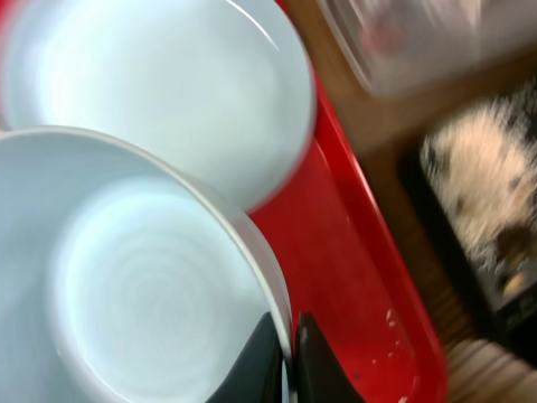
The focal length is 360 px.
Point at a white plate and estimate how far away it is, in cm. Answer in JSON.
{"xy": [158, 90], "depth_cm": 23.2}
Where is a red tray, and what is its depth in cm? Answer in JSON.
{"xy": [375, 302], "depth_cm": 25.8}
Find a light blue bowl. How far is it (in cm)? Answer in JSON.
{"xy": [124, 281], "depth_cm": 13.2}
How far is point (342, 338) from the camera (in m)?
0.249
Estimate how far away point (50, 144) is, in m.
0.099
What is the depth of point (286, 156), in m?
0.238
